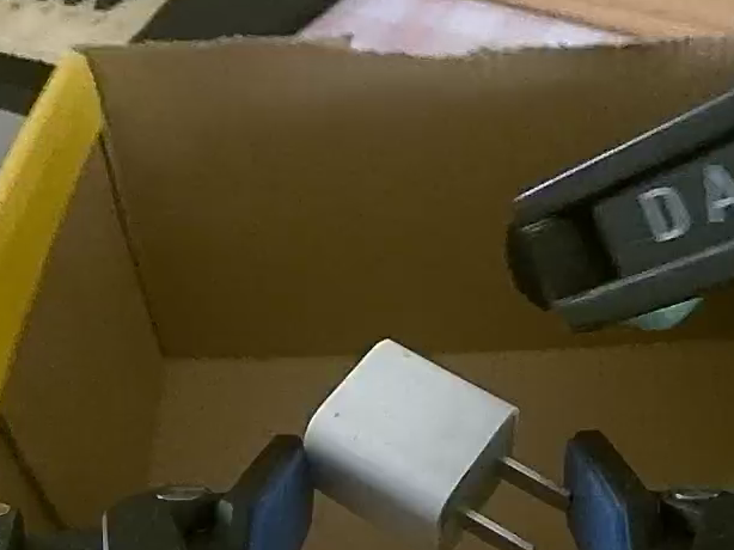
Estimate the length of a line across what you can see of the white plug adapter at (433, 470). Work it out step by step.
Actual size ~ 2.6 cm
Edges: (400, 533), (478, 388)
Apparent size = sqrt((478 - 400)**2 + (533 - 388)**2) = 165 px
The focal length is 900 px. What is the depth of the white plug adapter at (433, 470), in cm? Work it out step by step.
Depth = focal length * actual size / apparent size = 900 * 2.6 / 165 = 14.2 cm
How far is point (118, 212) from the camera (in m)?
0.232
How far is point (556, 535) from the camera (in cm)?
23.1
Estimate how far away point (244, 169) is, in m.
0.229
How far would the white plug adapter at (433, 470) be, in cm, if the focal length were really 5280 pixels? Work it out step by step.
Depth = focal length * actual size / apparent size = 5280 * 2.6 / 165 = 83.2 cm
